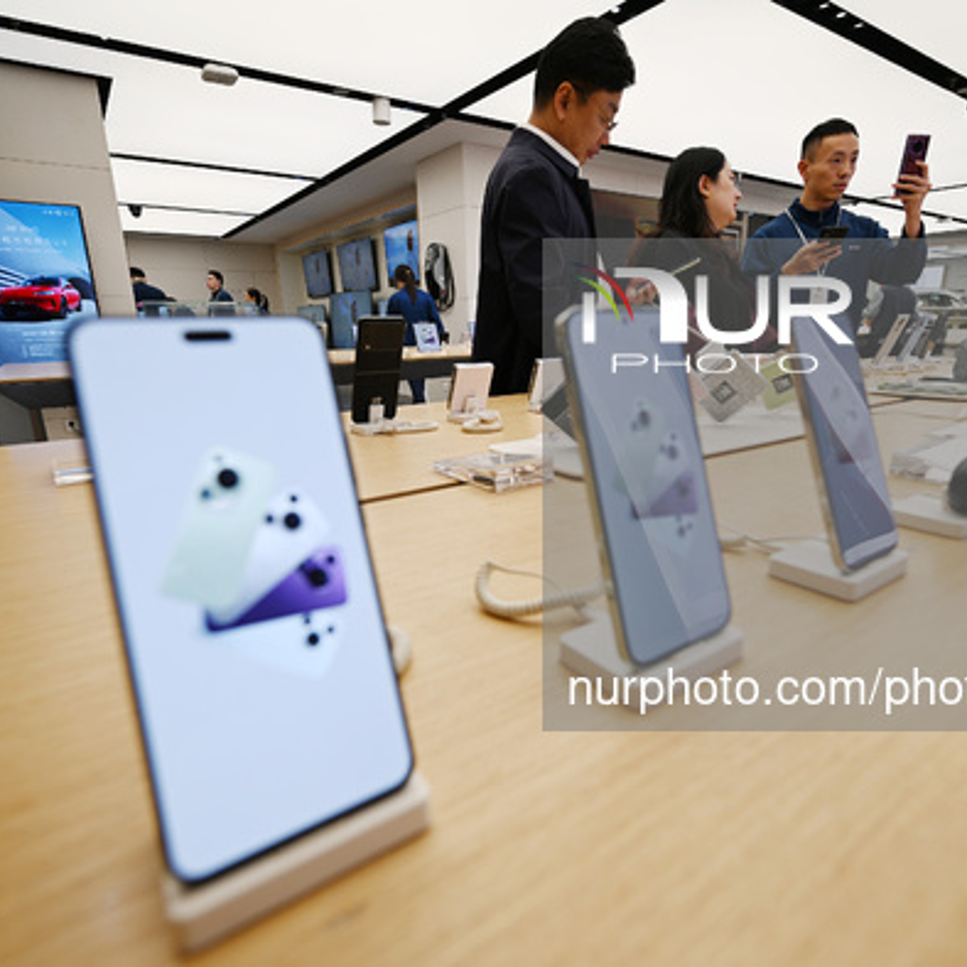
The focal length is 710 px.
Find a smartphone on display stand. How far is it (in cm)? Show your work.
Pixel: (241, 582)
Endpoints: (187, 317), (285, 843)
Span in the image = sqrt((285 - 187)**2 + (843 - 317)**2) = 535 px
Real span ~ 15.5 cm
Distance from the camera = focal length * real span / span in the image = 710 * 15.5 / 535 = 20.6 cm
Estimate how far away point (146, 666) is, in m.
0.194
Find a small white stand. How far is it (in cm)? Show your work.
Pixel: (295, 867)
Endpoints: (173, 926), (430, 801)
Span in the image = sqrt((430 - 173)**2 + (926 - 801)**2) = 286 px
Real span ~ 8.1 cm
Distance from the camera = focal length * real span / span in the image = 710 * 8.1 / 286 = 20.1 cm
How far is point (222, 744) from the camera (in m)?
0.199
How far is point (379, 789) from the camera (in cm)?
21.3
